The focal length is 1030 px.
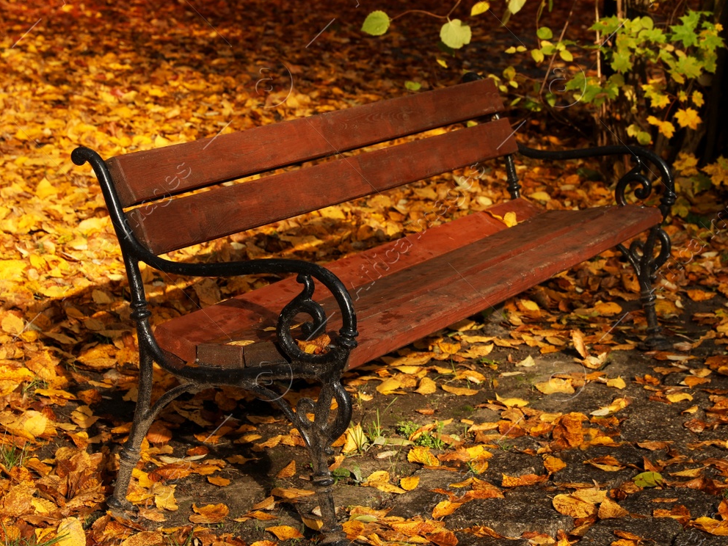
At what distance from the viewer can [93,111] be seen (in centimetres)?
601

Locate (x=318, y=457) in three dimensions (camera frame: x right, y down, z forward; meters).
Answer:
(-0.12, 0.49, 2.75)

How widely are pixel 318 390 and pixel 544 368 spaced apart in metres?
0.87

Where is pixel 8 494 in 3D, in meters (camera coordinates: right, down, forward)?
(-0.97, 0.61, 2.90)

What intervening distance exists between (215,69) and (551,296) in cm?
332

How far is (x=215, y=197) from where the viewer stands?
10.2ft

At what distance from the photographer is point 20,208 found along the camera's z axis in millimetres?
4809

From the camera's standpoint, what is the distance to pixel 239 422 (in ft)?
11.6

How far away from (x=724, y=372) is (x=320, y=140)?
1.76 m

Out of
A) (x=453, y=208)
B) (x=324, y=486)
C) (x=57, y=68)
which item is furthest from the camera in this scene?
(x=57, y=68)

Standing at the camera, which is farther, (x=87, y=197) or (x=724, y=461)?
(x=87, y=197)

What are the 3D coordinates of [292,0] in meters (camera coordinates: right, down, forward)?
(-0.62, -2.37, 8.92)

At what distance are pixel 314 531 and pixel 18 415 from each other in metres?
1.14

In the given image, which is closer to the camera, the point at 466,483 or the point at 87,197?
the point at 466,483

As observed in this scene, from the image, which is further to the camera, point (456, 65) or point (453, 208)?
point (456, 65)

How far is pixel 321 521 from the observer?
287 centimetres

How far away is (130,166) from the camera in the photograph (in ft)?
9.54

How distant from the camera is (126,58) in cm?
697

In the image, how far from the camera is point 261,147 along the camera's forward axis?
10.9 ft

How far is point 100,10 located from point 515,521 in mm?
6296

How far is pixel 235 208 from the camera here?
3160 millimetres

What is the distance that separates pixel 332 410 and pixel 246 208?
2.72 feet

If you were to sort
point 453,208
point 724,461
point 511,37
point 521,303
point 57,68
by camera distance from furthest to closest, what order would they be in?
point 511,37, point 57,68, point 453,208, point 521,303, point 724,461
